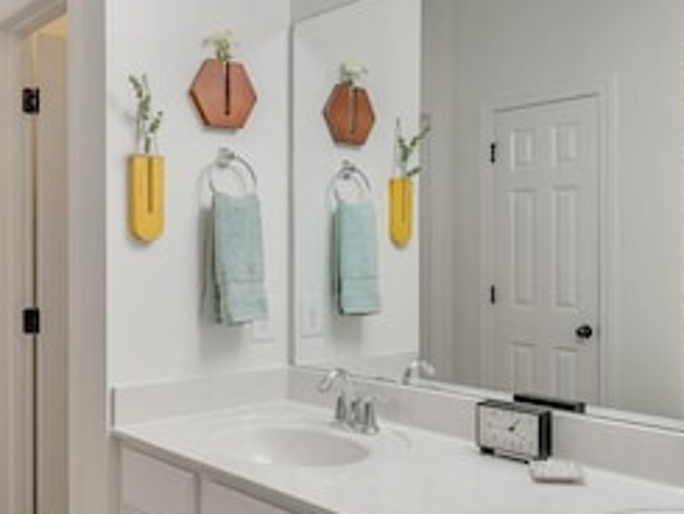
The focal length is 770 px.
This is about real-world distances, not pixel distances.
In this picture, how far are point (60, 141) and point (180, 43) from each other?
87cm

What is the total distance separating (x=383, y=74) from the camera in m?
2.04

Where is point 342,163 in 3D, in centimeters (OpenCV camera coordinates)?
(0, -26, 217)

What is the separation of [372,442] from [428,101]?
2.72ft

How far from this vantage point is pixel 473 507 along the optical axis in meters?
1.27

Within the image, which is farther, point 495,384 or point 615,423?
point 495,384

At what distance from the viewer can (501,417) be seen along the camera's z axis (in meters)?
1.59

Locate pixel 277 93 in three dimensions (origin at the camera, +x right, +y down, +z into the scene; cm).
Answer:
(-18, -46, 221)

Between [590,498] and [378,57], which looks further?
[378,57]

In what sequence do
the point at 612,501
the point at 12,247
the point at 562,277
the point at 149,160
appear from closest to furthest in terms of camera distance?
the point at 612,501 < the point at 562,277 < the point at 149,160 < the point at 12,247

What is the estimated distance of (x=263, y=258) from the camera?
213cm

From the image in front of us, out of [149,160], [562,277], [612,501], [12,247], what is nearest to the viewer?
[612,501]

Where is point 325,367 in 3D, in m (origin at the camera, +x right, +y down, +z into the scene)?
(-0.04, 0.31, 2.14)

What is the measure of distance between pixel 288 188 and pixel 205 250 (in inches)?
13.0

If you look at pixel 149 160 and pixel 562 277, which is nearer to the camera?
pixel 562 277

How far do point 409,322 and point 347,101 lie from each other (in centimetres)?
64

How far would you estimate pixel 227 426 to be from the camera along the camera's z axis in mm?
1901

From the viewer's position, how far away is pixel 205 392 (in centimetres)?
202

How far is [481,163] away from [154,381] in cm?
96

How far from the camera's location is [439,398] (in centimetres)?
181

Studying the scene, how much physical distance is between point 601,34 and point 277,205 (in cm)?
100

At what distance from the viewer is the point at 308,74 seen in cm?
222

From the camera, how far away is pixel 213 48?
2068 millimetres
